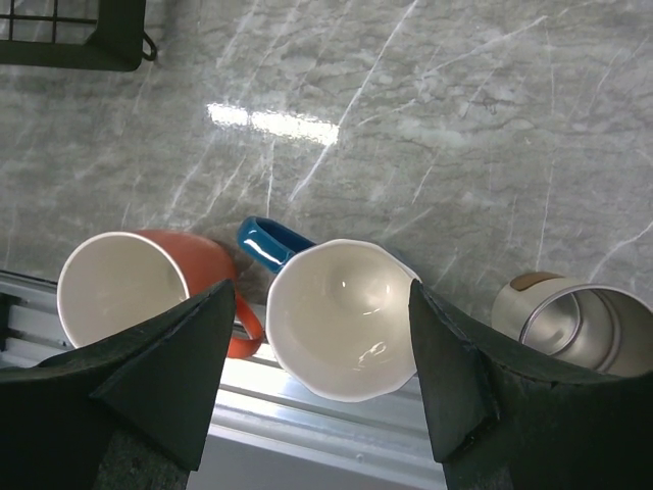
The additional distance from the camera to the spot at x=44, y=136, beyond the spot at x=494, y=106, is 45 mm.
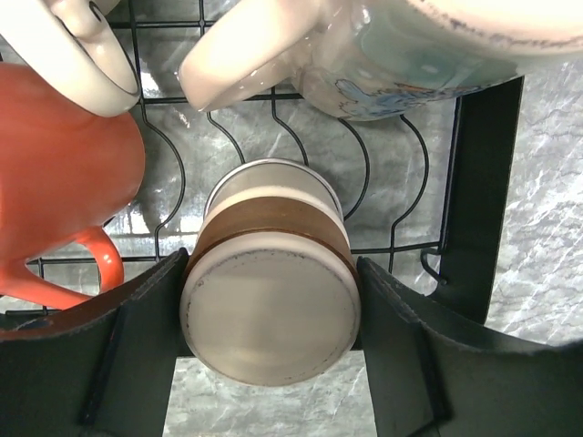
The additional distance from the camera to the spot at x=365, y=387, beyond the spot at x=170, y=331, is 156 mm.
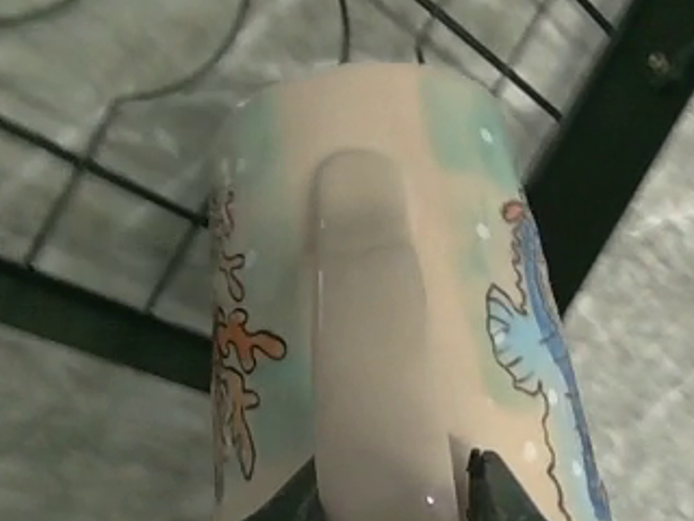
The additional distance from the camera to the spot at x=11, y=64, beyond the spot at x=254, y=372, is 79 mm.
